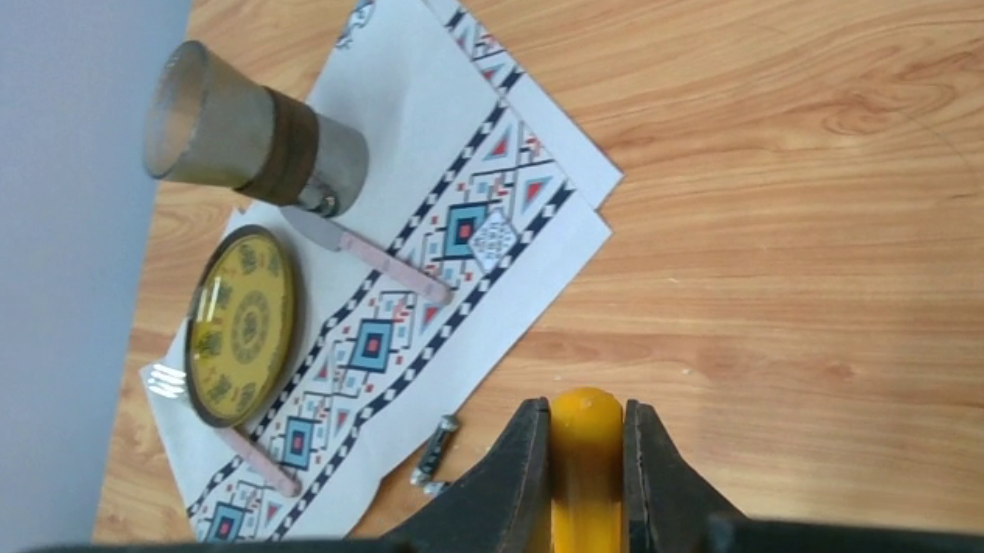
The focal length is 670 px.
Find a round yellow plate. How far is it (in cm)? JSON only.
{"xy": [243, 304], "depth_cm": 51.0}
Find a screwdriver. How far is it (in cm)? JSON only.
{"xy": [583, 410], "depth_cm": 12.8}
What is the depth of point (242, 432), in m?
0.486
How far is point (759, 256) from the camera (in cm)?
26.9
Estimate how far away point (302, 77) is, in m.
0.525
